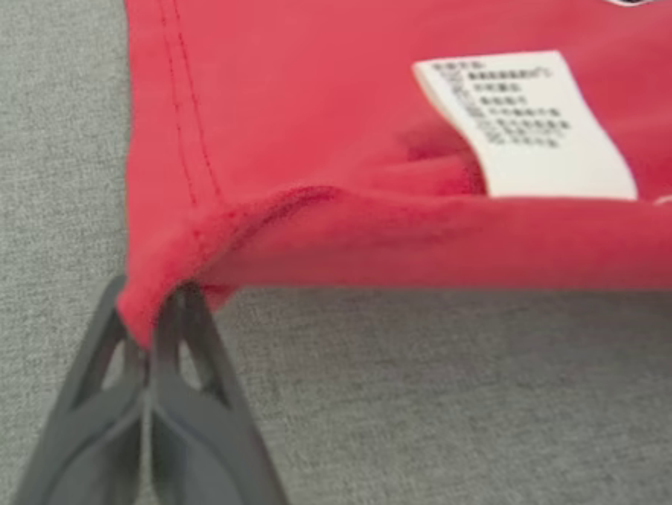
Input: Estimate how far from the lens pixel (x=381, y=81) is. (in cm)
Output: 21.3 cm
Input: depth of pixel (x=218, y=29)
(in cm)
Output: 23.3 cm
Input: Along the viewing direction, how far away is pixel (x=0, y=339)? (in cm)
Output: 16.4 cm
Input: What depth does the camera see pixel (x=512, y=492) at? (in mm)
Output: 162 mm
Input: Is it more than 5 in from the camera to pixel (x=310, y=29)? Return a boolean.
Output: True
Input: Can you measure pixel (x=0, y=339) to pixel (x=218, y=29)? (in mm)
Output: 122 mm
